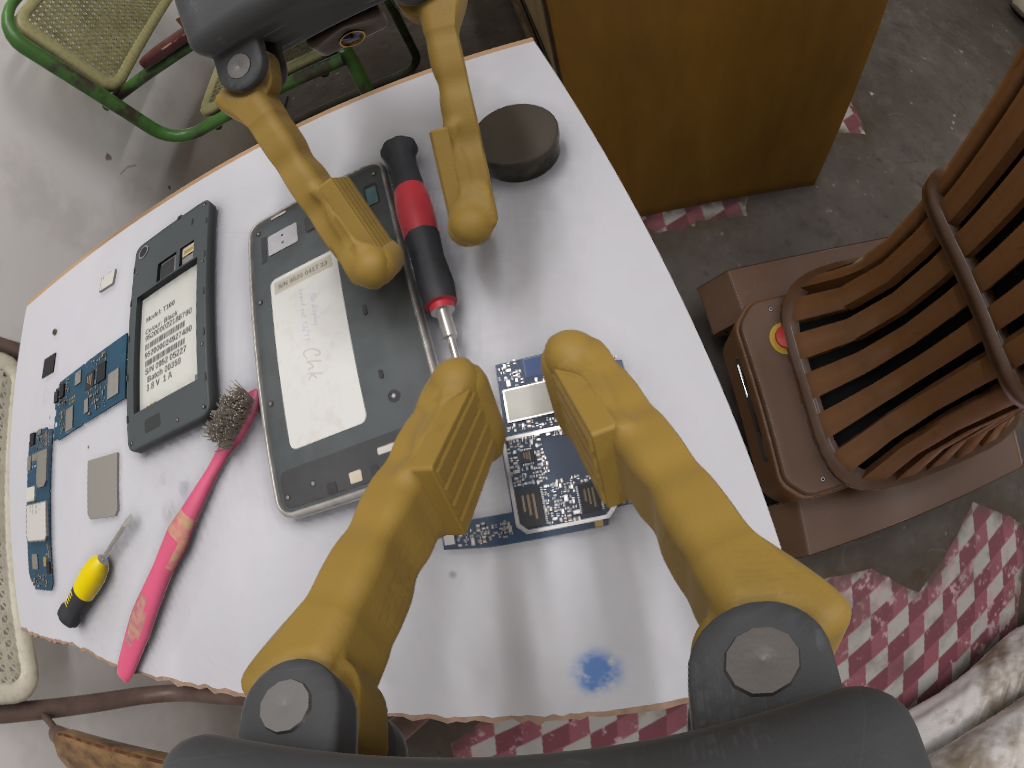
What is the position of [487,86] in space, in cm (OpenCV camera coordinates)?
(-1.2, -15.0, 22.3)

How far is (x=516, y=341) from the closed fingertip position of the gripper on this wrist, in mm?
49

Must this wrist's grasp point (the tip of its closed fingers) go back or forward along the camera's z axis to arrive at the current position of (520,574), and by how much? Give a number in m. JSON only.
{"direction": "forward", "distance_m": 0.023}

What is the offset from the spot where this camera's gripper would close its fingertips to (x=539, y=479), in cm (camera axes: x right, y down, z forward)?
(0.6, 3.0, 2.9)

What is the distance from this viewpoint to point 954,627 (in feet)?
1.963

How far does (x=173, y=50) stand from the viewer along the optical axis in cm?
51.3

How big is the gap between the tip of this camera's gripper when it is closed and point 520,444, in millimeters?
38

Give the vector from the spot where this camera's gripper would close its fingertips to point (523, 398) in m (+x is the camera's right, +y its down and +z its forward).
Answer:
(0.001, 0.003, 0.035)

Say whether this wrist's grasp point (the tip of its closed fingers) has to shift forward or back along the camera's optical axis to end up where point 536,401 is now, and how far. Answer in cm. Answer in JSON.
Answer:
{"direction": "forward", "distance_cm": 3.4}

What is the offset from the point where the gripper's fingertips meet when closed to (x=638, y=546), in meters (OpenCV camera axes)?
(0.038, 0.051, 0.018)

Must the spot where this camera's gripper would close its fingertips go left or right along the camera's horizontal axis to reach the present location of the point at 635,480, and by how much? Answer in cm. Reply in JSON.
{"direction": "right", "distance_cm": 2.0}

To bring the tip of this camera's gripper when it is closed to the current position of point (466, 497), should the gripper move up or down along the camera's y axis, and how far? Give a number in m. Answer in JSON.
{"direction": "down", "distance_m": 0.024}

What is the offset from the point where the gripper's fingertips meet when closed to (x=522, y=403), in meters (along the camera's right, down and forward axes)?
(0.001, 0.005, 0.035)

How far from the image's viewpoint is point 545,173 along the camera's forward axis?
199 mm

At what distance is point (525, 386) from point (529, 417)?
0.43 inches

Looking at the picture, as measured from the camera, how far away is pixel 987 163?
25.5 cm

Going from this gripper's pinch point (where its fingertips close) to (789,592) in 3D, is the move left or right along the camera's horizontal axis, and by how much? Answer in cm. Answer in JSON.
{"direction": "right", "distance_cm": 3.4}

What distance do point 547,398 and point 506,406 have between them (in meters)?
0.014

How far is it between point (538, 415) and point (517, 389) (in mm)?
12

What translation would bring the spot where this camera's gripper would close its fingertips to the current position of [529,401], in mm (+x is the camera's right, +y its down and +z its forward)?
(3, 4, 35)
